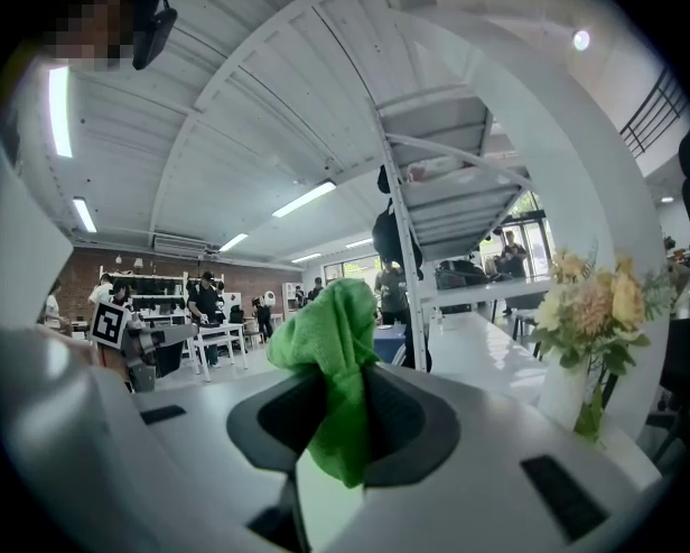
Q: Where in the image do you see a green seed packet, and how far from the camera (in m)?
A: No green seed packet in view.
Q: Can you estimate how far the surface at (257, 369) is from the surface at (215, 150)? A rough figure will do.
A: Approx. 3.3 meters.
